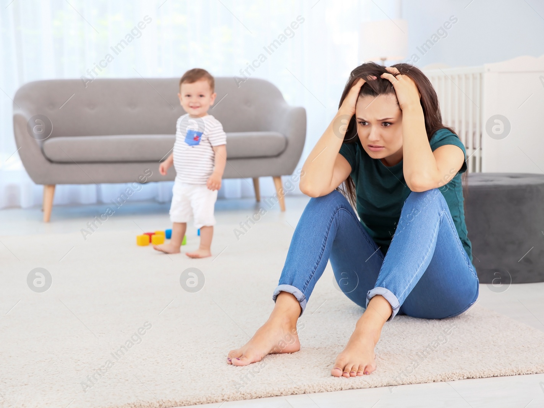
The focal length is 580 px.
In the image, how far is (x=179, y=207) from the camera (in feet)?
7.80

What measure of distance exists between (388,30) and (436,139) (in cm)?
274

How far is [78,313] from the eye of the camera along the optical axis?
1.58 m

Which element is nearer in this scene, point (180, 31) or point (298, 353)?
point (298, 353)

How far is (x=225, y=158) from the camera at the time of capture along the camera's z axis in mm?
2390

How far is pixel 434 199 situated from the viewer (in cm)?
115

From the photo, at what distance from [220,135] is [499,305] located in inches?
50.3

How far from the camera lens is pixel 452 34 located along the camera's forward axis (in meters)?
4.00

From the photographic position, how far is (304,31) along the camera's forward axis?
13.9 feet

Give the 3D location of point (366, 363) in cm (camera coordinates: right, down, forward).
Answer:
(18, 30, 110)

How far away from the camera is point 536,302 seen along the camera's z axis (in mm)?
1647

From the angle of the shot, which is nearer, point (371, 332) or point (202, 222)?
point (371, 332)

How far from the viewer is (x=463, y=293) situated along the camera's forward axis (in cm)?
129

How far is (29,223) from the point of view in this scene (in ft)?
10.4

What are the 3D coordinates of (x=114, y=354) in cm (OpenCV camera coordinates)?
(-34, 32, 125)

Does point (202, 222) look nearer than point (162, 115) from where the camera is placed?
Yes

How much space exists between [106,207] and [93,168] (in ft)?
2.17

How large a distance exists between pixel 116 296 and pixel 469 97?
1887 mm

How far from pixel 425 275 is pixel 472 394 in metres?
0.26

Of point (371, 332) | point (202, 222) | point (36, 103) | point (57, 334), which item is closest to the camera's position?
point (371, 332)

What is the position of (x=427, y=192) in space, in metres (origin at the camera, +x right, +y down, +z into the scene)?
(0.31, -0.02, 1.15)

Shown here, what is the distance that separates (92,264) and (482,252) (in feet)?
4.50

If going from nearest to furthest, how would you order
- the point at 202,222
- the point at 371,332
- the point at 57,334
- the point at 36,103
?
the point at 371,332
the point at 57,334
the point at 202,222
the point at 36,103
